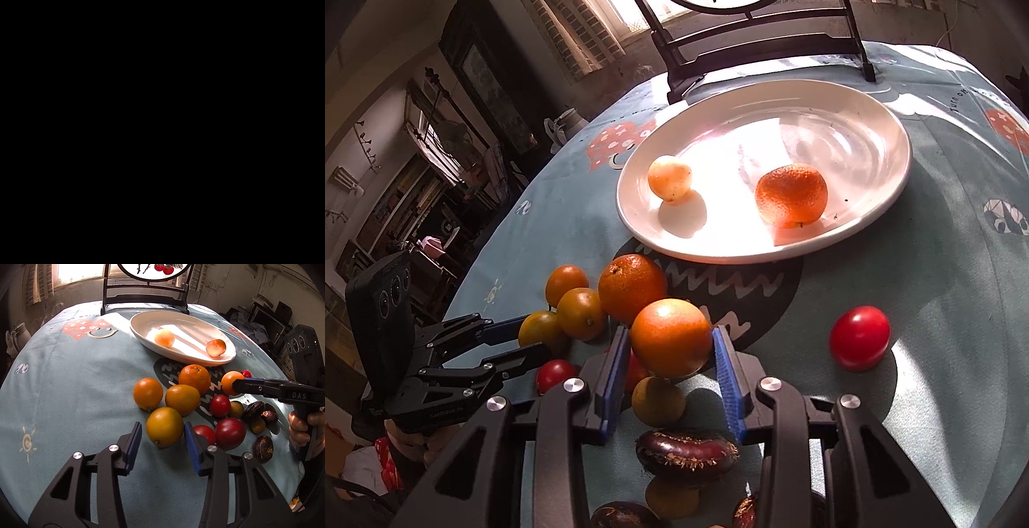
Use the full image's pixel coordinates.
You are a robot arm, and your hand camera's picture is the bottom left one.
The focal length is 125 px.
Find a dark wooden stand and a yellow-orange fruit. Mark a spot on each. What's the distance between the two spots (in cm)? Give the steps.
Dark wooden stand: pixel (144, 298), depth ≈ 40.7 cm
Yellow-orange fruit: pixel (164, 429), depth ≈ 10.7 cm
Gap across the image ≈ 42.9 cm
Depth gap = 40.7 − 10.7 = 30.0 cm
Straight-line distance = √(gap across the image² + depth gap²) = √(42.9² + 30.0²) = 52.3 cm
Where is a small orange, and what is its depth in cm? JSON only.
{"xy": [216, 348], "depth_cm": 21.9}
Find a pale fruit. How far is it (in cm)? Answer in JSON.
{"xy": [164, 337], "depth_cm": 20.8}
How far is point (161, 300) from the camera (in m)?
0.43
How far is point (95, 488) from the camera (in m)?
0.08
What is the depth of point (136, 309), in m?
0.39
